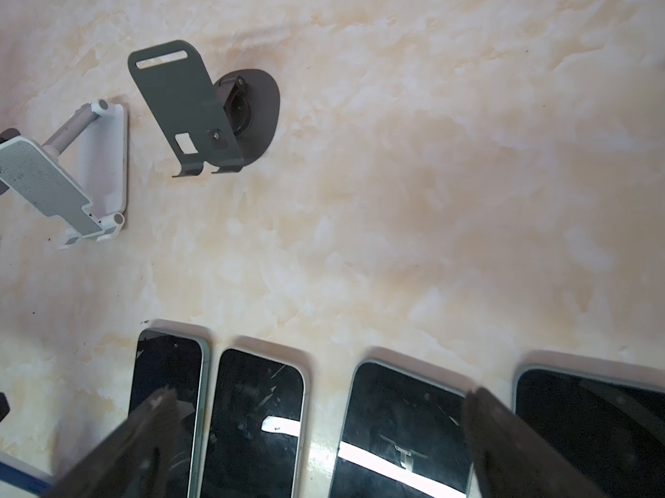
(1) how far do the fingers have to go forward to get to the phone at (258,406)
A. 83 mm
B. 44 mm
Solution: A
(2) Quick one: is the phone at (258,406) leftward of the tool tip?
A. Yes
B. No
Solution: A
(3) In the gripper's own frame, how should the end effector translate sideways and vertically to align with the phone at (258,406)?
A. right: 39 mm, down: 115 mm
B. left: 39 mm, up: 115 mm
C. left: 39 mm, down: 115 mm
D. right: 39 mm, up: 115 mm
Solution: C
